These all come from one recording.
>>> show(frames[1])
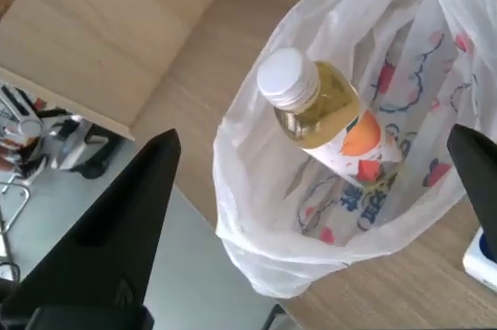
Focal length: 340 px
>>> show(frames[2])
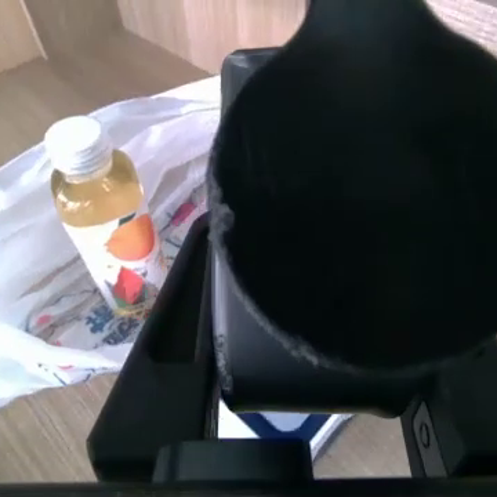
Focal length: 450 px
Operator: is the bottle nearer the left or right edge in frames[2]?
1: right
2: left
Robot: 2
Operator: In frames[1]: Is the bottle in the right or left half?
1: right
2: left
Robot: 1
